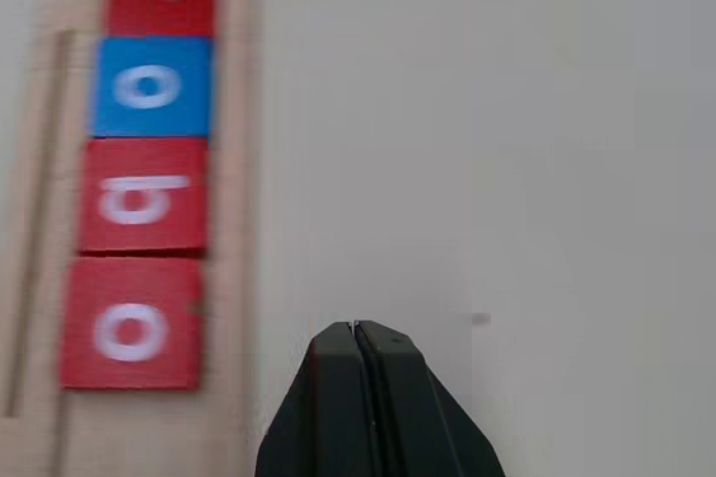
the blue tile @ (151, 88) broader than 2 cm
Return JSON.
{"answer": true}
